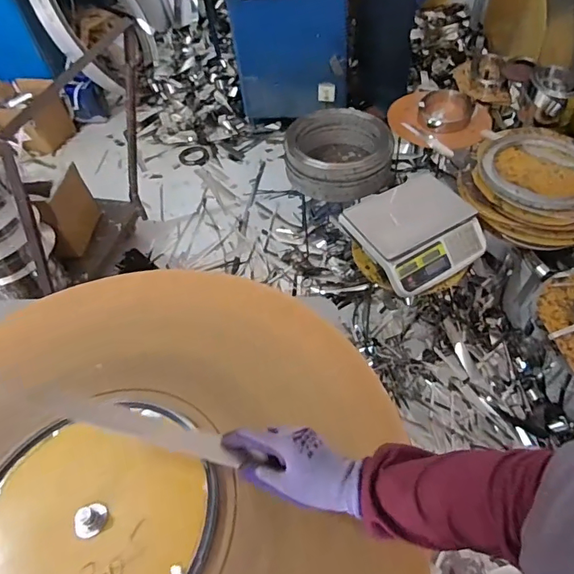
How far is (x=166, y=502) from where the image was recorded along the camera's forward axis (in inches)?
24.64

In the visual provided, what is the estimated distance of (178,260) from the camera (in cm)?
195.4

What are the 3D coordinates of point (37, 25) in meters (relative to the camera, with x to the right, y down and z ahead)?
(-1.228, -1.300, 2.269)

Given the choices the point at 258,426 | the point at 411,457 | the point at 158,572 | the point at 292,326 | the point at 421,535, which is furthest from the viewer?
the point at 292,326

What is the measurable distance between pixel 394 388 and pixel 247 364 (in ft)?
2.991

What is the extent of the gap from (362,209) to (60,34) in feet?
6.531

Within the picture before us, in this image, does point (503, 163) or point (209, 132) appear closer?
point (503, 163)

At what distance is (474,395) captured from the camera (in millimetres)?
1472

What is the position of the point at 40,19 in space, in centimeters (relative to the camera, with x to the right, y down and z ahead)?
(-120.5, -132.0, 224.6)

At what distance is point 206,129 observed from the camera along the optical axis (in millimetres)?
2520

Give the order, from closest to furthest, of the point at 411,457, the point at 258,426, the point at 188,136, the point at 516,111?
the point at 411,457, the point at 258,426, the point at 516,111, the point at 188,136

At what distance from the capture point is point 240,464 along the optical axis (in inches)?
21.68

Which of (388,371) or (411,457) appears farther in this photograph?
(388,371)

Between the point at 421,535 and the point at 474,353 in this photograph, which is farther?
the point at 474,353

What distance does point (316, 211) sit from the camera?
6.682ft

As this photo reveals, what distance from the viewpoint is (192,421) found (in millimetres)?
694

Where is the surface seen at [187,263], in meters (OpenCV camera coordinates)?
(-0.409, -0.104, 1.945)

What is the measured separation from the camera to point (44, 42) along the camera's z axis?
2.304 metres

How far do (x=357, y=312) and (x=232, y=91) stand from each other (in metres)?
1.653

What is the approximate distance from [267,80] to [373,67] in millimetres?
594

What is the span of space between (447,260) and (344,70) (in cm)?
147.0

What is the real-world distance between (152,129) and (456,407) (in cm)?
212.9

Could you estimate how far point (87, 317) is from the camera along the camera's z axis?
2.647ft
